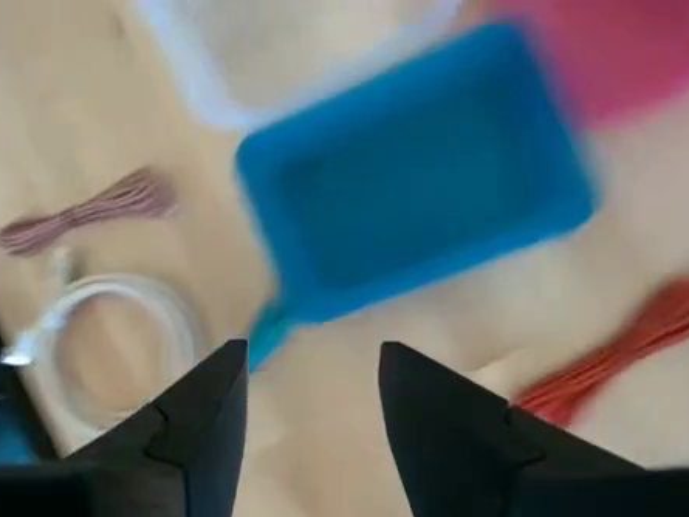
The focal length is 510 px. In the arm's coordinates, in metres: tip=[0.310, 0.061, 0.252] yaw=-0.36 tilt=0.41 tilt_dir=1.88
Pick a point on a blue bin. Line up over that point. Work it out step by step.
Blue bin: pixel (417, 177)
Going straight down, the gripper lands at: (377, 294)
Error right in the image ≈ 0.024 m
Error up in the image ≈ 0.080 m
Image right, in the arm's axes = (cos(yaw), sin(yaw)) = (cos(-0.36), sin(-0.36)) = (0.936, -0.352)
Image up, in the arm's axes = (-sin(yaw), cos(yaw)) = (0.352, 0.936)
Move = error right × image right + error up × image up = 0.024 × (0.936, -0.352) + 0.080 × (0.352, 0.936) = (0.051, 0.066) m
New position = tip + move = (0.310, 0.061) + (0.051, 0.066) = (0.361, 0.127) m
Distance to move = √(0.051² + 0.066²) = 0.083 m
Lined up before the move (within 0.02 m)? 0.083 ≥ 0.02, so no
